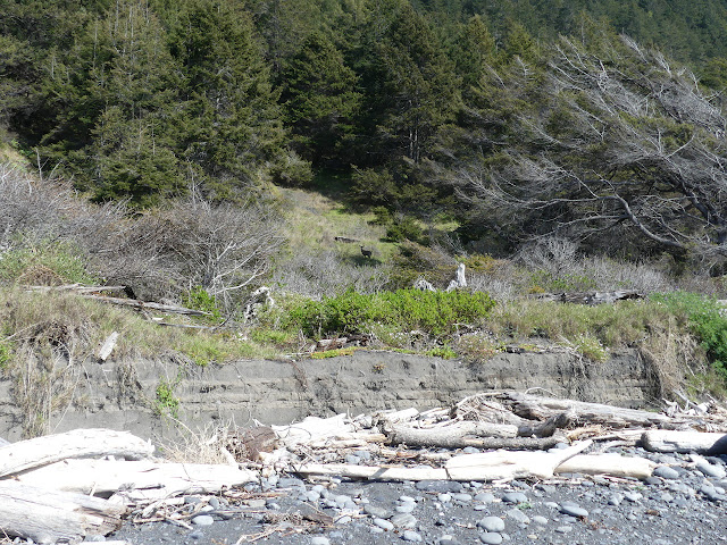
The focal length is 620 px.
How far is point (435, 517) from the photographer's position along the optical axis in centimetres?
520

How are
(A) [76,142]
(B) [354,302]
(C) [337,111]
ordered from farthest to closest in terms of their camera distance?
(C) [337,111] → (A) [76,142] → (B) [354,302]

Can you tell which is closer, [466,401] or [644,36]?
[466,401]

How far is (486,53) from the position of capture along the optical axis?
122 feet

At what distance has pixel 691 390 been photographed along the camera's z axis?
31.1ft

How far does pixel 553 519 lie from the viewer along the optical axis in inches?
206

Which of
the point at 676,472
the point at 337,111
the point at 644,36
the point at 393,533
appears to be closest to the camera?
the point at 393,533

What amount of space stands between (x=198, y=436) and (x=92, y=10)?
32.5 m

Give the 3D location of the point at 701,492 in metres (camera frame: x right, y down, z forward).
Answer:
(3.26, 2.12, 5.94)

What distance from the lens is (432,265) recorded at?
18453mm

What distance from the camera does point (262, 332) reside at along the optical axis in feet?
31.7

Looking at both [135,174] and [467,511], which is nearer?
[467,511]

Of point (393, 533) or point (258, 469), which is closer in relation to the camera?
point (393, 533)

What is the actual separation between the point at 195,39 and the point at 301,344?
23347 mm

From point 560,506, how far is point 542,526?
17.5 inches

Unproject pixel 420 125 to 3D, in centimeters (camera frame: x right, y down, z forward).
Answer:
(321, -822, 3444)

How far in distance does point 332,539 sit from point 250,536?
0.63 meters

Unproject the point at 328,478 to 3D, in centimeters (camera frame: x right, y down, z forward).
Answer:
(-34, 203, 606)

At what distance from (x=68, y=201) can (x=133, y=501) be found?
8.78 m

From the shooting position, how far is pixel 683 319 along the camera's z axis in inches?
400

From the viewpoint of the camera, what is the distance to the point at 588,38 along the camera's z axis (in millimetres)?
32188

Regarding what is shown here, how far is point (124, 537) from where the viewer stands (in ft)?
15.8

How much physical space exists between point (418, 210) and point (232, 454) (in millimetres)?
25874
